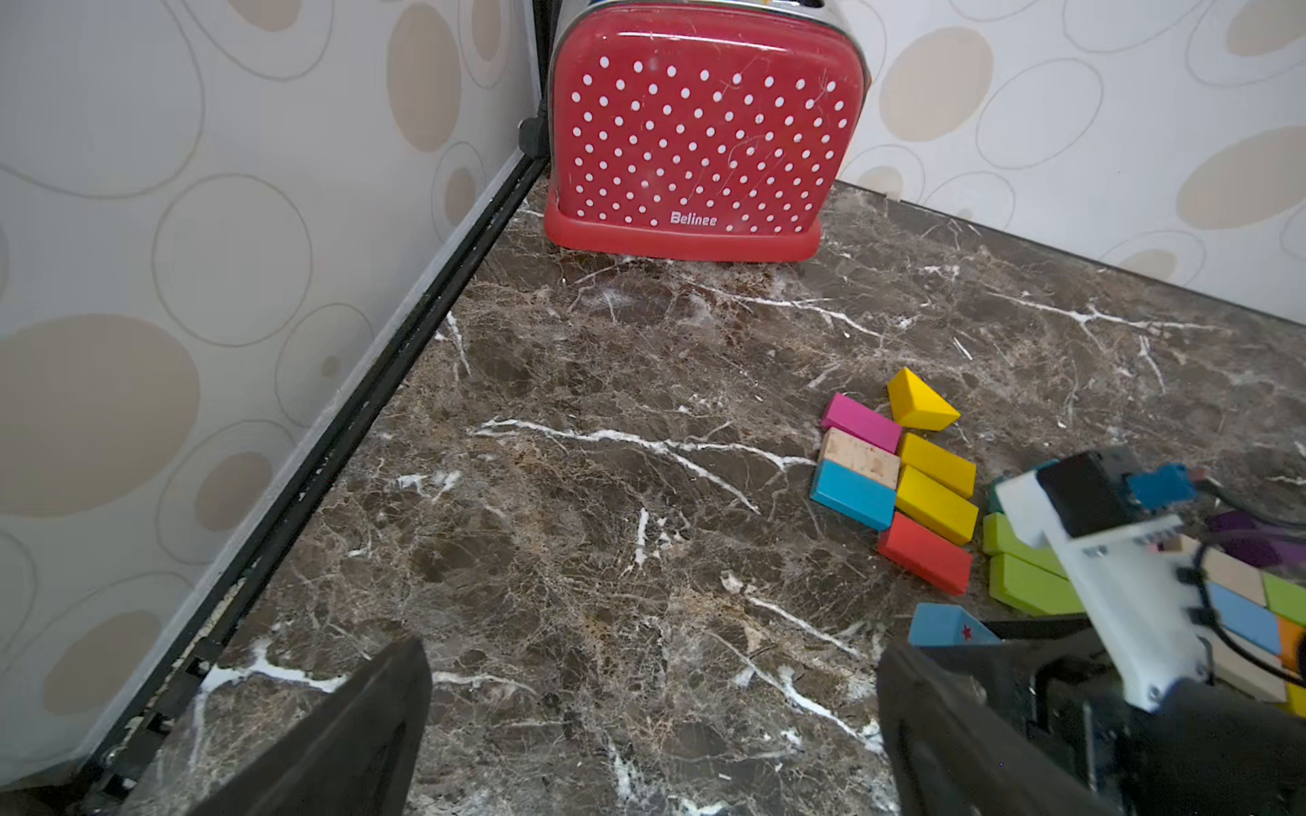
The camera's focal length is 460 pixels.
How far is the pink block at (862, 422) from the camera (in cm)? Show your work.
True span ~ 6.5 cm
Endpoints: (827, 410), (901, 435)
Span in the image = sqrt((901 - 827)**2 + (435 - 410)**2) = 78 px
Distance from the camera = focal length * true span / span in the image = 460 * 6.5 / 78 = 38.3 cm
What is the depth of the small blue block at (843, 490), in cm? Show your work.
True span ~ 6.5 cm
Endpoints: (815, 476), (893, 514)
Span in the image = sqrt((893 - 815)**2 + (514 - 476)**2) = 87 px
Distance from the camera = focal length * true span / span in the image = 460 * 6.5 / 87 = 34.4 cm
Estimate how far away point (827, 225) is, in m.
0.518
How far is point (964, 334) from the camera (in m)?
0.463
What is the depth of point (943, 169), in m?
0.552
